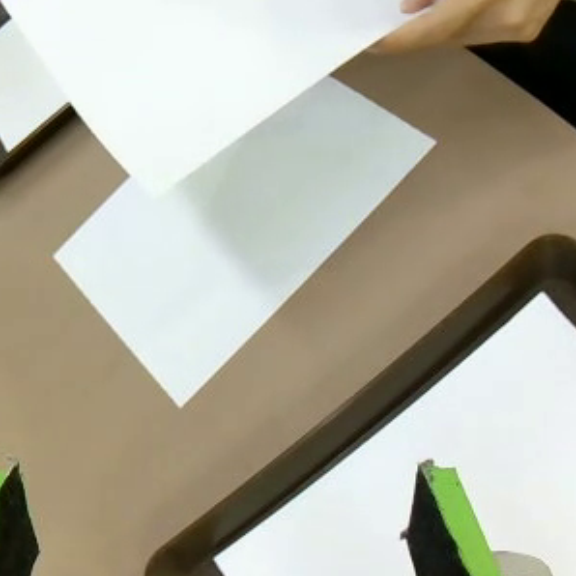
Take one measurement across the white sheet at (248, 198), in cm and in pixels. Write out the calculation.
Physical size: about 29.4 cm
Edges: (116, 331), (355, 92)
Size in the image = sqrt((355 - 116)^2 + (331 - 92)^2) = 338 px
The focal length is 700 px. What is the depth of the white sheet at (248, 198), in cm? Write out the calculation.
Depth = focal length * physical size / size in the image = 700 * 29.4 / 338 = 60.9 cm
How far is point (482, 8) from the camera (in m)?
0.39
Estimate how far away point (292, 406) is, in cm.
50.2
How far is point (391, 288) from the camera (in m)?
0.51
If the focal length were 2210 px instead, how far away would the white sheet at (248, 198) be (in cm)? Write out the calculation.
Depth = focal length * physical size / size in the image = 2210 * 29.4 / 338 = 192.2 cm
